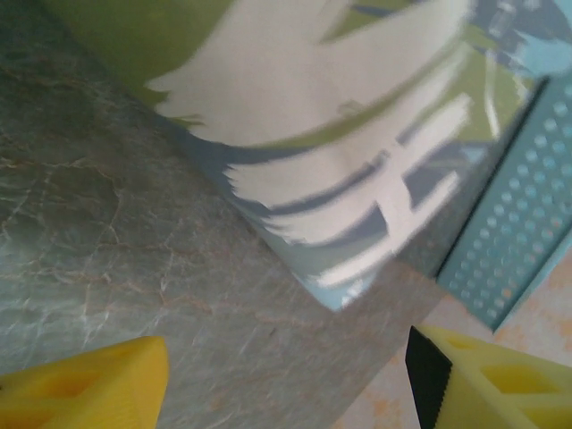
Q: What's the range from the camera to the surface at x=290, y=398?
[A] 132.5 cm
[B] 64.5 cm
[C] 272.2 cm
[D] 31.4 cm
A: [D]
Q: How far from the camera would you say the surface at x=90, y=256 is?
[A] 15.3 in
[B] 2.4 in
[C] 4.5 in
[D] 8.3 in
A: [C]
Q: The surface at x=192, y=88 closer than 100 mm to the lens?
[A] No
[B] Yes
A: [B]
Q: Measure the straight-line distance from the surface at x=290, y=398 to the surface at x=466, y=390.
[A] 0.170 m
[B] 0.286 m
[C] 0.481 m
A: [B]
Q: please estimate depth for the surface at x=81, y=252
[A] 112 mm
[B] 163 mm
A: [A]
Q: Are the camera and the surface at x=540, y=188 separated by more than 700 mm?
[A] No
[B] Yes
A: [A]
